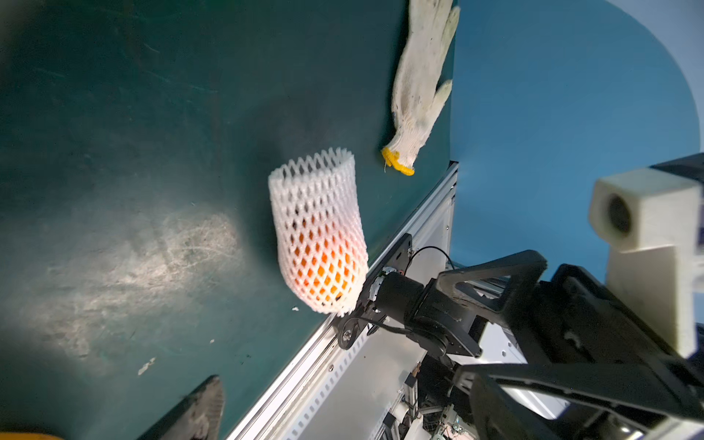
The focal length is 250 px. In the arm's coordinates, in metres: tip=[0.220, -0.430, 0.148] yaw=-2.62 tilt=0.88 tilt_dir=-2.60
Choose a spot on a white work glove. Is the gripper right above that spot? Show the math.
White work glove: at (433, 17)
Spot straight below the gripper: (199, 256)
Offset right in the picture ~ 0.289 m
Offset up in the picture ~ 0.173 m
Picture right, in the arm's axes = (cos(yaw), sin(yaw)) = (cos(-2.62), sin(-2.62)) = (-0.867, -0.498)
Picture up, in the arm's axes = (-sin(yaw), cos(yaw)) = (0.498, -0.867)
Move = offset right * picture right + offset up * picture up = 0.289 * (-0.867, -0.498) + 0.173 * (0.498, -0.867) = (-0.164, -0.294) m
New position = tip + move = (0.220, -0.430) + (-0.164, -0.294) = (0.056, -0.724) m
Distance to move = sqrt((-0.164)**2 + (-0.294)**2) = 0.337 m
Lined up (within 0.02 m)? 0.337 >= 0.02, so no
